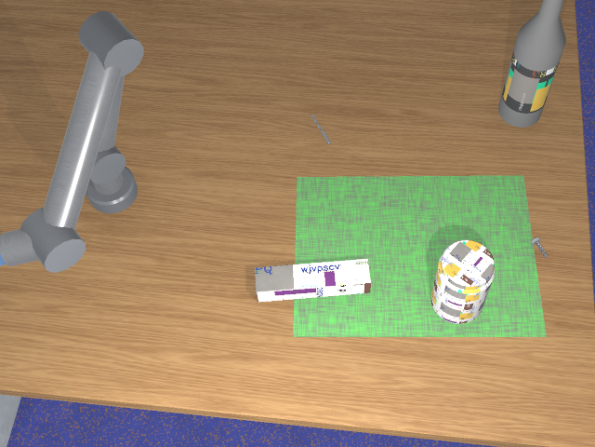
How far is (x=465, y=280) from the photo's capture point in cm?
116.8

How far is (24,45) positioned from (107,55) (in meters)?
0.553

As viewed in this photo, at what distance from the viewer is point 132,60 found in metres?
1.178

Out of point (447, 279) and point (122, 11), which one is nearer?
point (447, 279)

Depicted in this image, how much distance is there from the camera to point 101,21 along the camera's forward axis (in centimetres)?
115.9

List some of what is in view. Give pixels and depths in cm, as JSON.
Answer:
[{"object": "jar", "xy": [462, 281], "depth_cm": 116.8}, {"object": "box", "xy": [312, 279], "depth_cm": 128.5}]

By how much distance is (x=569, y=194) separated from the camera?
4.553ft

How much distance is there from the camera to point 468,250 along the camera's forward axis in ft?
3.913

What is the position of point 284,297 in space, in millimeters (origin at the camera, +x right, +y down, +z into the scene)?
(-21, 117, 1303)

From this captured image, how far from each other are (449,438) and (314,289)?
0.979 ft

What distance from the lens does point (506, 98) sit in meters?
1.429

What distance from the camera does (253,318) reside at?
4.260ft

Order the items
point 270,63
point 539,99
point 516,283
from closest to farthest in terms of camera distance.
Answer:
1. point 516,283
2. point 539,99
3. point 270,63

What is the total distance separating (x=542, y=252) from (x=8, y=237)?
817mm

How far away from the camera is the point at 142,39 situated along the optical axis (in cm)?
160.4

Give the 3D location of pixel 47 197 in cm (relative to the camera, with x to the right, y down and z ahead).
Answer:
(-35.0, -3.6, 116.2)

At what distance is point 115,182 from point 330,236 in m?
0.366

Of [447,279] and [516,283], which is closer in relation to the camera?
[447,279]
